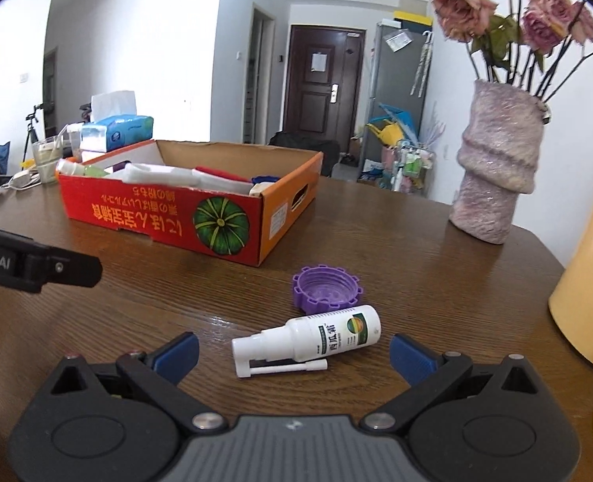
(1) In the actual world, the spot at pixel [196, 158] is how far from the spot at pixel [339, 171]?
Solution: about 320 centimetres
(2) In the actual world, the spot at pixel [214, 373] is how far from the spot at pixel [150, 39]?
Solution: about 338 centimetres
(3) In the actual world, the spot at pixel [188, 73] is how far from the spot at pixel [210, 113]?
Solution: about 49 centimetres
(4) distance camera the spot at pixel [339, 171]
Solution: about 353 centimetres
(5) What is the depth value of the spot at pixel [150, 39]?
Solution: about 224 centimetres
